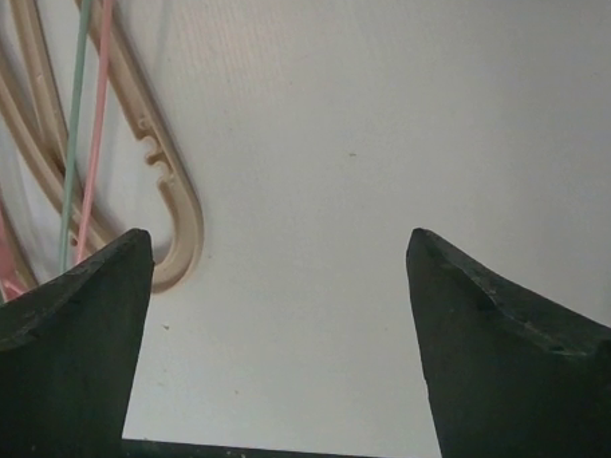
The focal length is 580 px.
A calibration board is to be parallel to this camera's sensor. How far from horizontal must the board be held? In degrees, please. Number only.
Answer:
33
